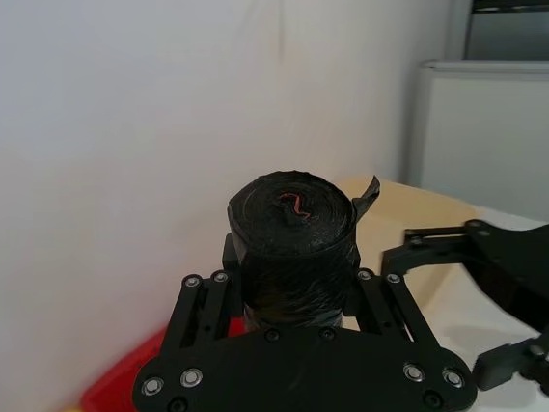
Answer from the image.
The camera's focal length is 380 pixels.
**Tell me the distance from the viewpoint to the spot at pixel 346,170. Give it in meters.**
0.736 m

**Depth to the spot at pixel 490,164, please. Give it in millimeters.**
844 mm

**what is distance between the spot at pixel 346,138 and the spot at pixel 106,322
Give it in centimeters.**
50.3 cm

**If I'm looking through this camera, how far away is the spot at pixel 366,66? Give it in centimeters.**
68.5 cm

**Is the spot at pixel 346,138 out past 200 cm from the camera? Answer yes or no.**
No

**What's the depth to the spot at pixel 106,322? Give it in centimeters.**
37.8 cm

